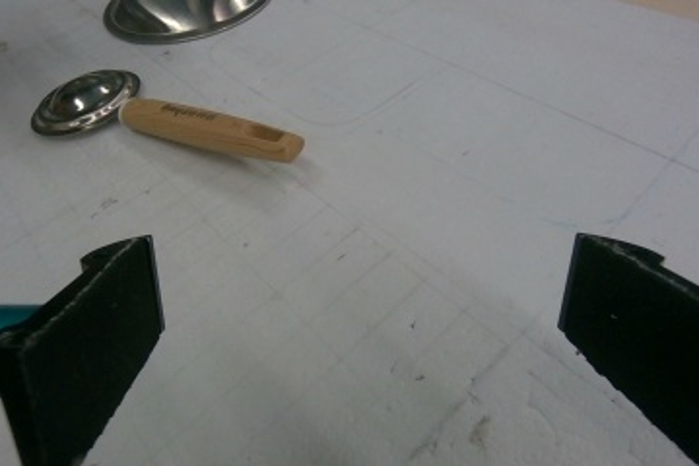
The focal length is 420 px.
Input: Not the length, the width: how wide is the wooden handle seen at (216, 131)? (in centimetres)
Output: about 1.8 centimetres
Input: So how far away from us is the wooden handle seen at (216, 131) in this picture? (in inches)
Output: about 8.3 inches
